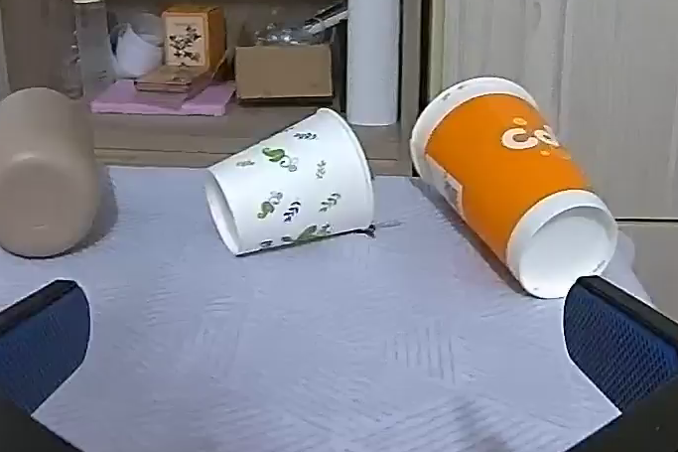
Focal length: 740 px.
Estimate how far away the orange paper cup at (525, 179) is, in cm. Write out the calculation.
True size ≈ 6.8 cm
Opposite edges: (465, 221), (567, 152)
Size in the image = √((567 − 465)² + (221 − 152)²) = 123 px
Depth = focal length × true size ÷ size in the image = 740 × 6.8 ÷ 123 = 40.9 cm
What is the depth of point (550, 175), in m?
0.371
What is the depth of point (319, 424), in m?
0.282
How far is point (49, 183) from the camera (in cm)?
38.3
